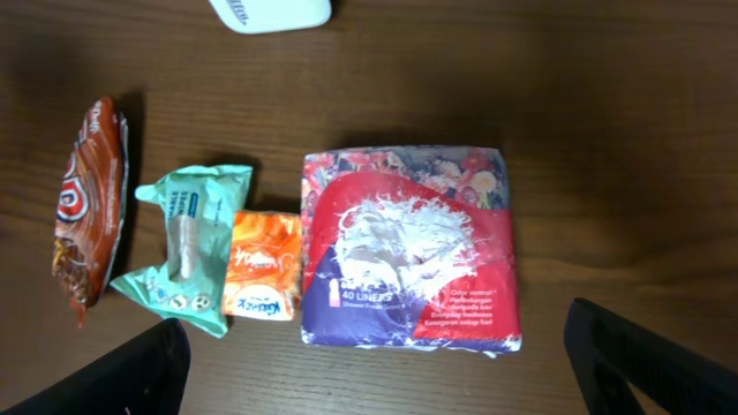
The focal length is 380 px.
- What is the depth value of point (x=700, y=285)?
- 25.1 centimetres
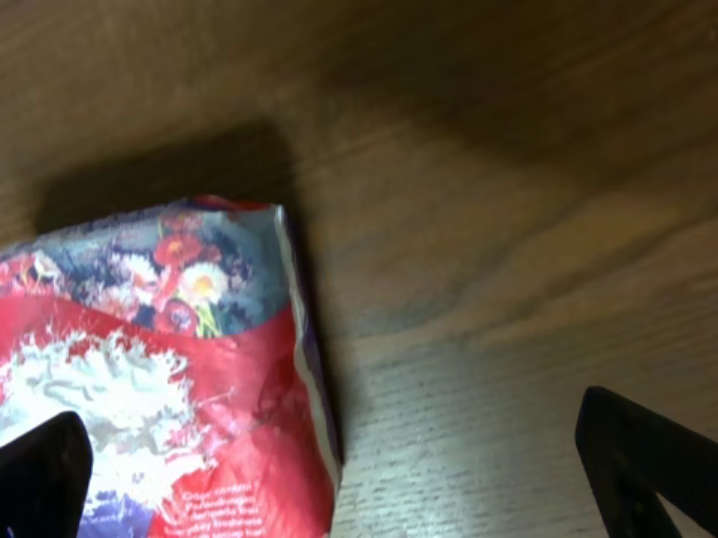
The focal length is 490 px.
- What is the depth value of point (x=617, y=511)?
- 8.8 centimetres
